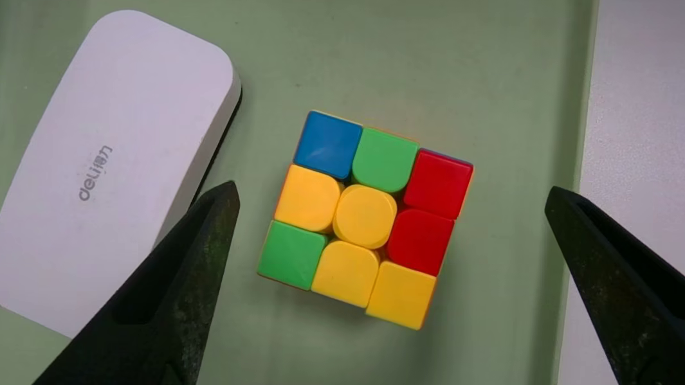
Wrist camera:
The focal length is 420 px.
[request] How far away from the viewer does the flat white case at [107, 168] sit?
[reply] 16.1 centimetres.
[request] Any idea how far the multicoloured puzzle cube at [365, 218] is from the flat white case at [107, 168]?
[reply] 10.3 centimetres.
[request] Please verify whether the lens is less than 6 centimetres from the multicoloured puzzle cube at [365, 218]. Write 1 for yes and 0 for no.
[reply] 0
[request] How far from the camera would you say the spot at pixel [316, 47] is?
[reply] 19.0 centimetres.
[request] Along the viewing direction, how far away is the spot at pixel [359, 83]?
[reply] 18.8 centimetres.
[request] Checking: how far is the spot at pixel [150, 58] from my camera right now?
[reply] 16.7 centimetres.
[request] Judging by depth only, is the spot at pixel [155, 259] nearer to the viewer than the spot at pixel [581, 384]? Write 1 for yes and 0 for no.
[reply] 1
